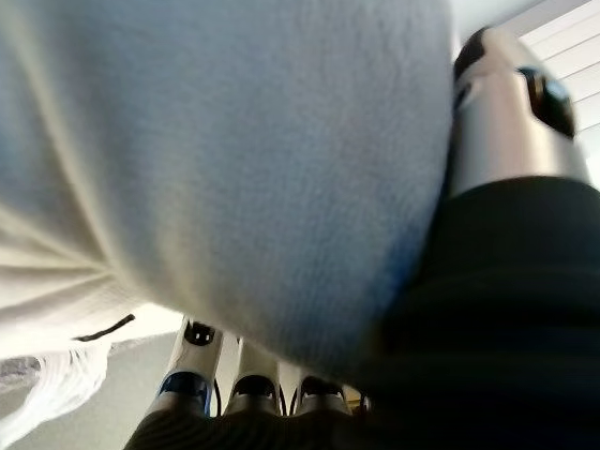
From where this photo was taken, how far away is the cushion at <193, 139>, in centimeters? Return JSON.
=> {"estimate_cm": 5.7}
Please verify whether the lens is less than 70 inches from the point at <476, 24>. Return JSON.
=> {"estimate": true}
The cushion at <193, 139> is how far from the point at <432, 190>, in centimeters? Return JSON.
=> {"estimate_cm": 4.3}
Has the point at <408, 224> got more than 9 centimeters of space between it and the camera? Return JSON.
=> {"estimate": false}
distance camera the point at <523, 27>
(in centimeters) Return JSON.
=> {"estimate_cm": 94.7}
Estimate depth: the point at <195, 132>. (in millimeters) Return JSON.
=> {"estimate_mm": 57}
